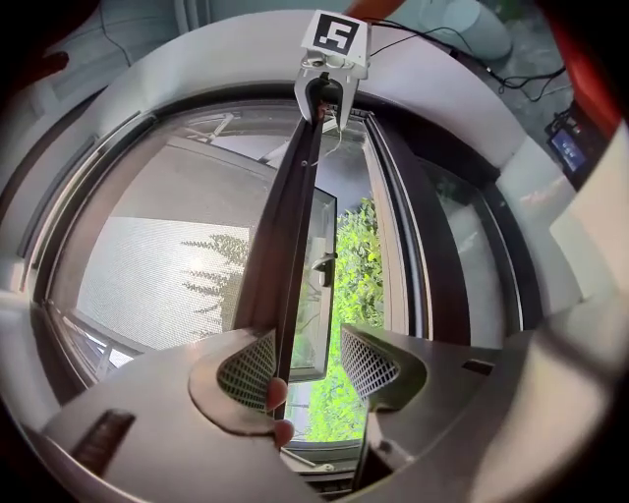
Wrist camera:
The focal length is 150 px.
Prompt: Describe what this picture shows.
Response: A fisheye view shows a gripper in front of a dark-framed window that is partly open, with green leaves outside and another gripper-like device with a black-and-white marker at the top.

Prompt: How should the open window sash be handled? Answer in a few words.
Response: Move it slowly, gripping the frame.

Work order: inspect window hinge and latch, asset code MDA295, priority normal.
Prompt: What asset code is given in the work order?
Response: The asset code is MDA295.

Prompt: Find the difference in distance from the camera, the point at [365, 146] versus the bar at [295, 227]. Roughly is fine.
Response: about 12in

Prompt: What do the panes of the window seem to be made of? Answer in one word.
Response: Glass

